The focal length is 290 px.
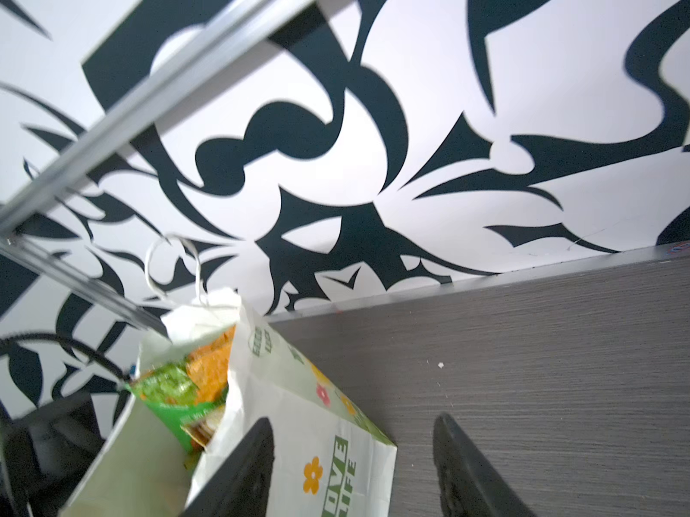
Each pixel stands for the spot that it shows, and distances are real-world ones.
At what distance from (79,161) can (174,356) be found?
12.00 inches

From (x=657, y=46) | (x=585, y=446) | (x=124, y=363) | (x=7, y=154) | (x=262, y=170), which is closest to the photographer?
(x=657, y=46)

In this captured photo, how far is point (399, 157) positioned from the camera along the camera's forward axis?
35.8cm

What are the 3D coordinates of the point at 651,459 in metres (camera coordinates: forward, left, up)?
(0.259, -0.285, -0.174)

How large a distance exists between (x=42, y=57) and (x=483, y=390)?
633 millimetres

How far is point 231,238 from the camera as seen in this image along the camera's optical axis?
0.520 metres

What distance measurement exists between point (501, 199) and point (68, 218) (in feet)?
2.397

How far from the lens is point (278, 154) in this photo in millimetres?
383

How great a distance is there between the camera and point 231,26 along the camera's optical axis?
260mm

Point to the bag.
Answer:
(298,403)

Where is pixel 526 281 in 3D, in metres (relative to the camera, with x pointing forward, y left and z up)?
(0.419, -0.269, -0.033)

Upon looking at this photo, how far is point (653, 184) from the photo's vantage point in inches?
12.74

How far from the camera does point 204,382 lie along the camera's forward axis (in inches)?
10.13

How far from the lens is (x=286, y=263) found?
54.4 centimetres

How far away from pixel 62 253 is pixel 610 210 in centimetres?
97.8

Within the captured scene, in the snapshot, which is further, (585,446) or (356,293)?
(356,293)

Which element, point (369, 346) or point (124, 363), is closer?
point (369, 346)

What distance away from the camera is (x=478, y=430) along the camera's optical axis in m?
0.336
